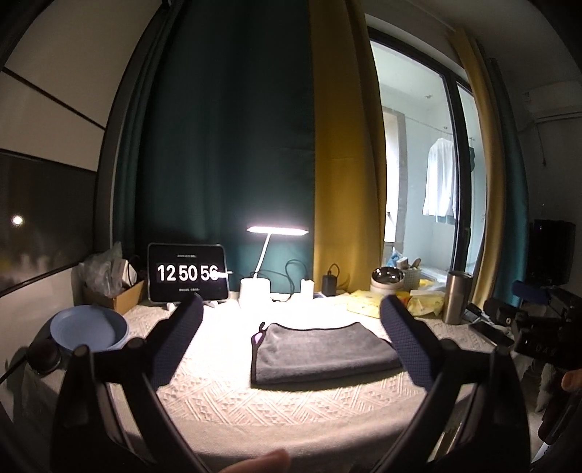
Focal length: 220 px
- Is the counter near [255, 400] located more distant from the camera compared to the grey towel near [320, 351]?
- nope
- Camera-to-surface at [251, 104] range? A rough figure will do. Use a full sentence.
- The picture puts the surface at [251, 104] at a depth of 64 cm.
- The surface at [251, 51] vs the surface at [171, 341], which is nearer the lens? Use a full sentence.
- Comparing how far the surface at [251, 51] and the surface at [171, 341] are from the camera, the nearer is the surface at [171, 341].
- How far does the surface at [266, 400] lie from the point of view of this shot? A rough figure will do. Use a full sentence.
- The picture puts the surface at [266, 400] at a depth of 28 cm.
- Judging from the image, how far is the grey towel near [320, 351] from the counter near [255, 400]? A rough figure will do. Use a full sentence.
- The counter near [255, 400] lies at a distance from the grey towel near [320, 351] of about 19 cm.
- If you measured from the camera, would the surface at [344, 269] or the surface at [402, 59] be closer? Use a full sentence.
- Of the surface at [344, 269] and the surface at [402, 59], the camera is closer to the surface at [344, 269].
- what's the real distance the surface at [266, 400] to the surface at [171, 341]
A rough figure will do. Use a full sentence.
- The real-world distance between the surface at [266, 400] and the surface at [171, 341] is approximately 30 cm.
